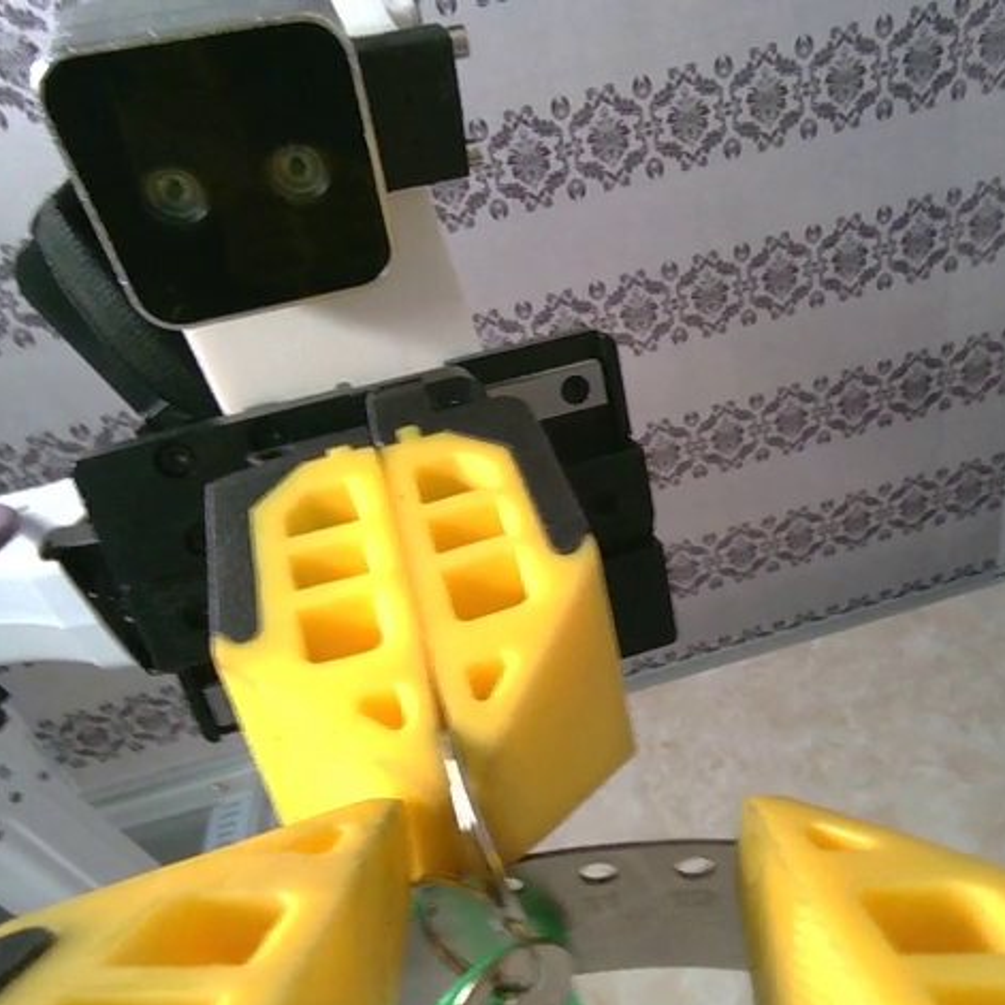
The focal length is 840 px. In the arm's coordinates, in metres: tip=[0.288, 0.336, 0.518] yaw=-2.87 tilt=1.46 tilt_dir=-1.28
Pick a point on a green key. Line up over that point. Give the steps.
Green key: pixel (470, 971)
Spot straight below the gripper: (595, 896)
Offset right in the picture ≈ -0.014 m
Offset up in the picture ≈ -0.009 m
Picture right, in the arm's axes = (cos(yaw), sin(yaw)) = (cos(-2.87), sin(-2.87)) = (-0.963, -0.268)
Picture up, in the arm's axes = (-sin(yaw), cos(yaw)) = (0.268, -0.963)
Move = offset right · picture right + offset up · picture up = -0.014 · (-0.963, -0.268) + (-0.009) · (0.268, -0.963) = (0.011, 0.012) m
New position = tip + move = (0.288, 0.336) + (0.011, 0.012) = (0.299, 0.348) m
Length of the move = √(0.011² + 0.012²) = 0.016 m
Already lined up (within 0.02 m)? 0.016 < 0.02, so yes
